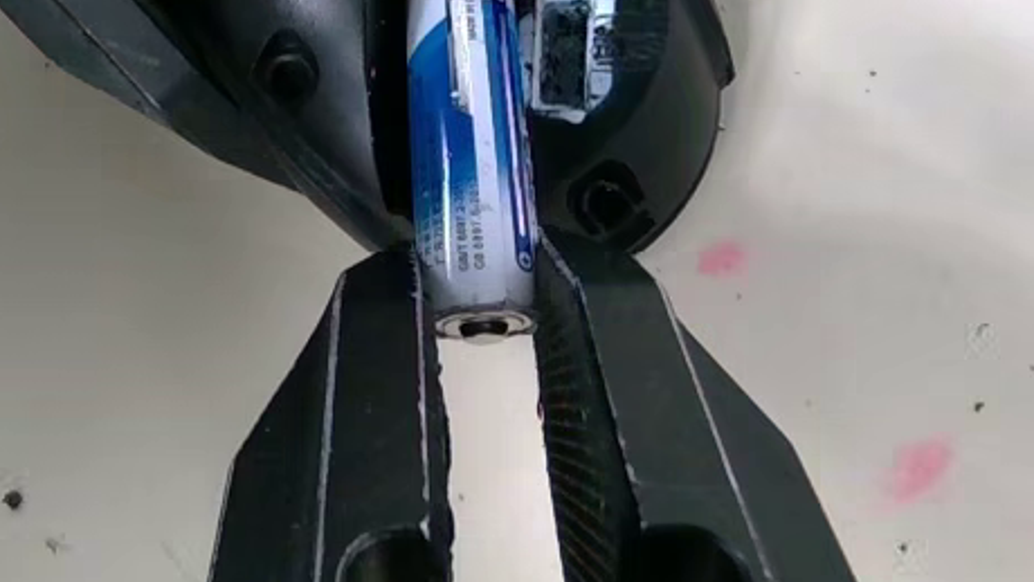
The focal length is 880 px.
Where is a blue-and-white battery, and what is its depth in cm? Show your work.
Pixel: (475, 228)
Edges: (412, 143), (526, 133)
Size in pixels = √((526 - 412)² + (143 - 133)²) = 114 px
Real size ≈ 1.3 cm
Depth = focal length · real size / size in pixels = 880 · 1.3 / 114 = 10.0 cm
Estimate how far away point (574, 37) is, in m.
0.108
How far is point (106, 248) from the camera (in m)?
0.147
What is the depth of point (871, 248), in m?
0.122
